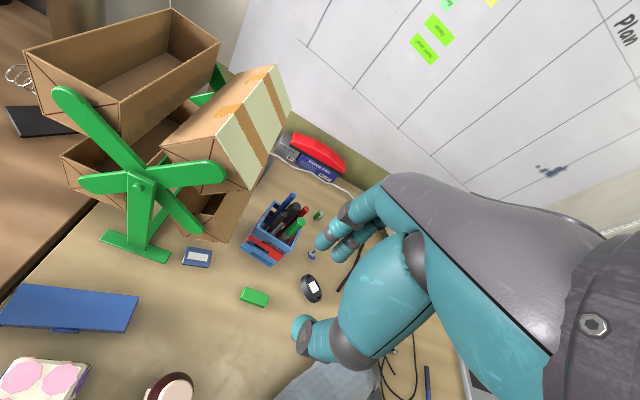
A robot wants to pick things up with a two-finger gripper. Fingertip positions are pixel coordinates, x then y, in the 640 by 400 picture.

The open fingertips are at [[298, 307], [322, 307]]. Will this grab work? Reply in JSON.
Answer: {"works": false, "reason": "slips"}

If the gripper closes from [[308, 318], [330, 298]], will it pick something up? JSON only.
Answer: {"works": false, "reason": "misses"}

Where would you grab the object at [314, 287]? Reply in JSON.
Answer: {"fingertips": [[297, 298], [320, 281]]}

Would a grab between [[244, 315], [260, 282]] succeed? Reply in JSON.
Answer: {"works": true}

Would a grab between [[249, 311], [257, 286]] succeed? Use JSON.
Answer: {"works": true}

